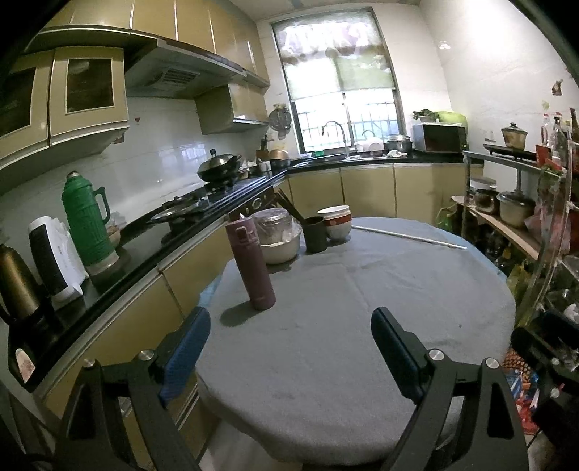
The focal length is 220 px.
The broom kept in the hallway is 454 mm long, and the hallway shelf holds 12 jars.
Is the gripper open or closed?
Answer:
Open
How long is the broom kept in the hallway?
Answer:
454 mm
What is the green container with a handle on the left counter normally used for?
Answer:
Keeping drinks hot or cold
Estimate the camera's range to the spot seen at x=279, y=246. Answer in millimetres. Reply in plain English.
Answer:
From where the picture was taken, the spot seen at x=279, y=246 is about 642 mm away.
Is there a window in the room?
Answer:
Yes, there is a tall window at the back of the room.
